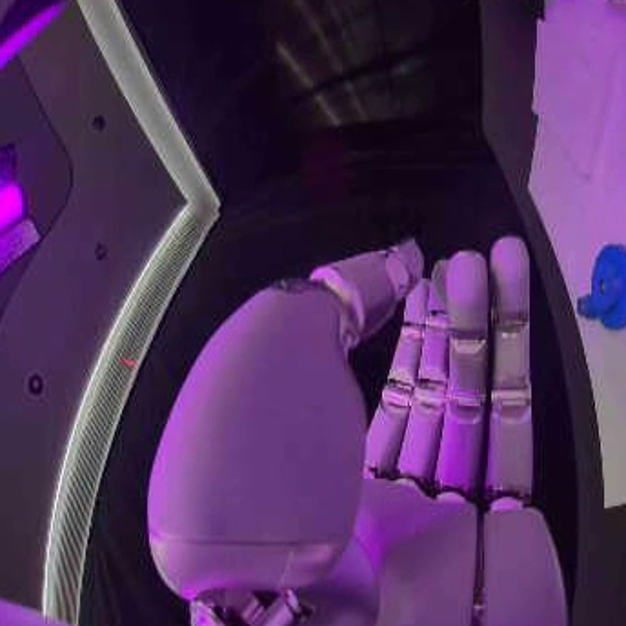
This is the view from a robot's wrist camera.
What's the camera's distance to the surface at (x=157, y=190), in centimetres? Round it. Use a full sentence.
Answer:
The camera sees the surface at (x=157, y=190) at a depth of 135 centimetres.
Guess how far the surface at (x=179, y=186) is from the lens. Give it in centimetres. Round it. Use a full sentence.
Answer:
The estimated depth of the surface at (x=179, y=186) from the camera is 143 centimetres.
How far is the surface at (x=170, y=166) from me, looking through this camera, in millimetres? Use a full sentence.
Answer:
Measured from the camera, the surface at (x=170, y=166) is 1417 millimetres away.
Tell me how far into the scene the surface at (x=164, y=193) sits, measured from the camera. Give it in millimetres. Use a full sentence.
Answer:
The surface at (x=164, y=193) appears at a camera distance of 1378 millimetres.
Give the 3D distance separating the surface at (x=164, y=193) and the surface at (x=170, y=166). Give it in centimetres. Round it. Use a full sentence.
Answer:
The 3D distance between the surface at (x=164, y=193) and the surface at (x=170, y=166) comes to 18 centimetres.
